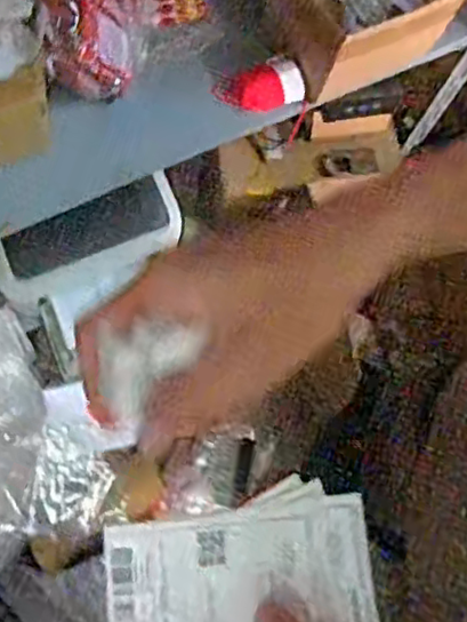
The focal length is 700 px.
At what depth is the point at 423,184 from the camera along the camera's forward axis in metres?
1.34

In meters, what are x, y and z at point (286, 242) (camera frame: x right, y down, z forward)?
(0.098, -0.139, 1.398)

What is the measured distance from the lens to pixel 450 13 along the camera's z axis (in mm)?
953

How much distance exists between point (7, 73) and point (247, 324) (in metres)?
0.71

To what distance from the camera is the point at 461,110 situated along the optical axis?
58.61 inches

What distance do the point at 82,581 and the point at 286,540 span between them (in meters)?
1.06

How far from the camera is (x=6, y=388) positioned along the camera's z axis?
1366mm

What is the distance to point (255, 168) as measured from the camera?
4.371 ft

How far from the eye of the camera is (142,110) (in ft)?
3.61

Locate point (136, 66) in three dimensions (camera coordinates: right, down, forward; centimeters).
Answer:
(-14.3, -36.9, 101.8)

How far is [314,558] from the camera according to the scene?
0.39 meters

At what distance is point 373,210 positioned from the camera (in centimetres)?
135.1

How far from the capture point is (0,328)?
4.509 feet

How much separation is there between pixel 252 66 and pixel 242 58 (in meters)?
0.02

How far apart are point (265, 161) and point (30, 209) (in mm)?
449

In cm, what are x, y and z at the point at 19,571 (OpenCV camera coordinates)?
(-39.5, 45.6, 138.3)

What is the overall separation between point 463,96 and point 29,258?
3.066ft

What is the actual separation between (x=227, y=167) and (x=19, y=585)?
0.84 meters

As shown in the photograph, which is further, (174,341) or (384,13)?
(384,13)
